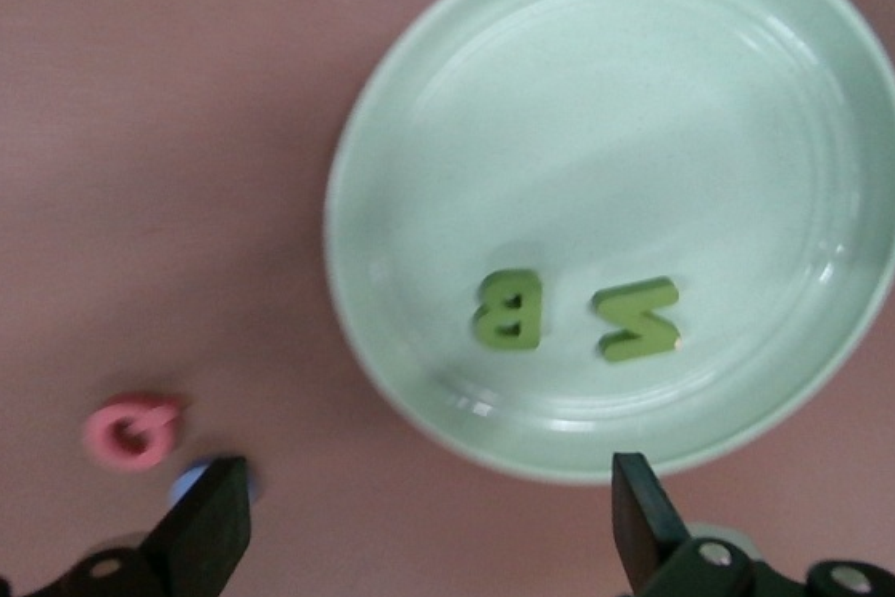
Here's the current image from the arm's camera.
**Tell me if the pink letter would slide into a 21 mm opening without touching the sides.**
No.

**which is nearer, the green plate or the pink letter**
The green plate.

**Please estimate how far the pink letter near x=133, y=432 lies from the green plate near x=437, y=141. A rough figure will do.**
180 mm.

